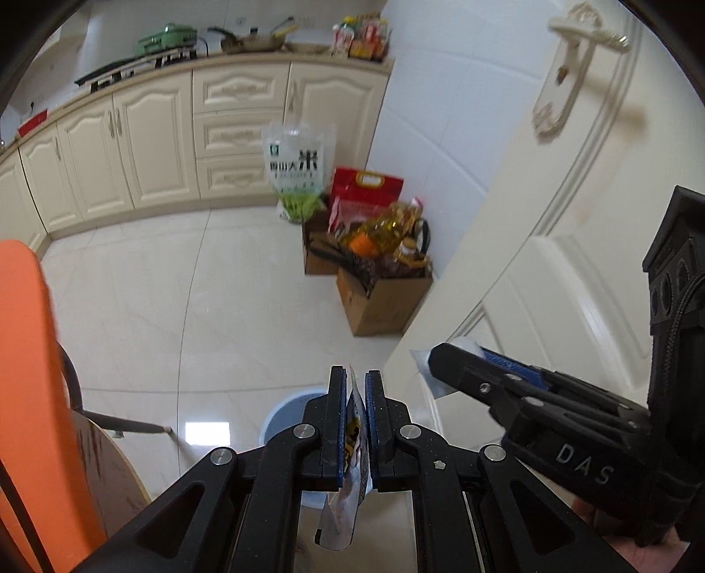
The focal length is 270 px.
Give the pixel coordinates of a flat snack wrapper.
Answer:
(348, 476)

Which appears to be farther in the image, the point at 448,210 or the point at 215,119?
the point at 215,119

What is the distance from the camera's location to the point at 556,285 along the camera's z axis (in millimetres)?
281

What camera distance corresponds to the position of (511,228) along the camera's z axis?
34.9 centimetres

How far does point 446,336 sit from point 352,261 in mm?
378

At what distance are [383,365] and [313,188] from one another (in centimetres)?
79.6

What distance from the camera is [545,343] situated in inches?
11.84

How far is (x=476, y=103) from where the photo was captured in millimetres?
484

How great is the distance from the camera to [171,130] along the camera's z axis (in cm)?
80.4

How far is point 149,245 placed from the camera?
1.011m

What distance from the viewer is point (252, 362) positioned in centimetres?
83.2

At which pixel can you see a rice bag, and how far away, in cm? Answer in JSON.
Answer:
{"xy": [300, 172], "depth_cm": 107.5}

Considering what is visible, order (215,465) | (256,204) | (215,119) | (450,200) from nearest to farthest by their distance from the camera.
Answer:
(215,465)
(450,200)
(215,119)
(256,204)

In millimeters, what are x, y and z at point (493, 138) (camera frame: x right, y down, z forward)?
(303, -374, 472)

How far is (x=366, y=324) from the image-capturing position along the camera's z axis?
36.98 inches

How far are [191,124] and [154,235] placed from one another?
1.802 feet

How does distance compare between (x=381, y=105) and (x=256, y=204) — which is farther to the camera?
(x=256, y=204)

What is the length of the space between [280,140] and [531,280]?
3.467 ft

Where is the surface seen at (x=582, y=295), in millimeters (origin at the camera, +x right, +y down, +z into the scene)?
(263, -16, 245)
